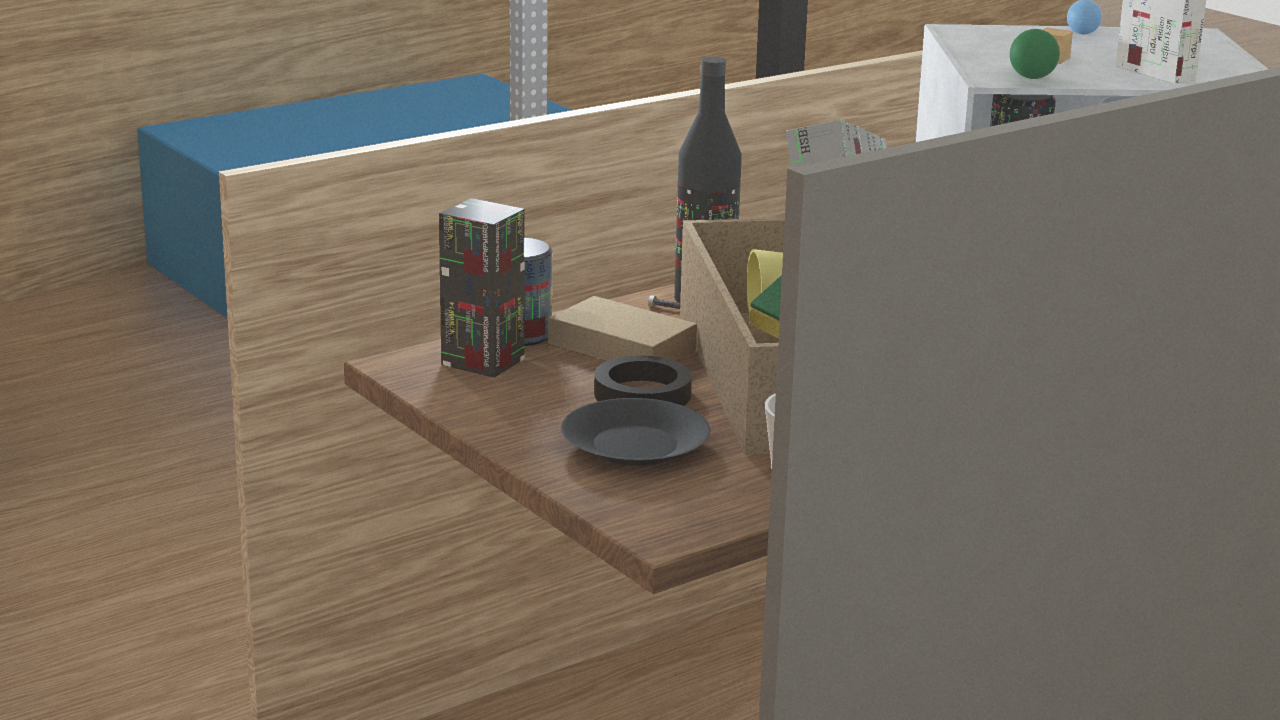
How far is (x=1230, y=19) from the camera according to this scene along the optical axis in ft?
23.483

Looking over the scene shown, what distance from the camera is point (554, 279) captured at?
9.150 ft

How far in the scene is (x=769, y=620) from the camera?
1.725 m

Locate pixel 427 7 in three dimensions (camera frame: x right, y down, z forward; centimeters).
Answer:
(-52.1, -86.4, 499.8)

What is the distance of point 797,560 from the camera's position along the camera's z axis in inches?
67.03

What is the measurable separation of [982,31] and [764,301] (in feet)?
1.906

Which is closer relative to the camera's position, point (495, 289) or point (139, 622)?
point (495, 289)

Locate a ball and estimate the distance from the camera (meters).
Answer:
[1084,16], 2.517 meters

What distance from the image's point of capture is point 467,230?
87.58 inches

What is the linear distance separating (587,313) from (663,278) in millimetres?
548

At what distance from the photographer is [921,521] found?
1.783 m

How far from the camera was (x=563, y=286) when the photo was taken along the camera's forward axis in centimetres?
280.2

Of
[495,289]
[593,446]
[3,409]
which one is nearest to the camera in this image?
[593,446]

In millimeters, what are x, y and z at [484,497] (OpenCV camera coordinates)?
(-217, 192, 2840)

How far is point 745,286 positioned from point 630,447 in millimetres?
419

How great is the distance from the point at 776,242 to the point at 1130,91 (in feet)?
1.461

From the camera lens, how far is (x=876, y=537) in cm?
175.4

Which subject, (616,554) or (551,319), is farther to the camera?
(551,319)
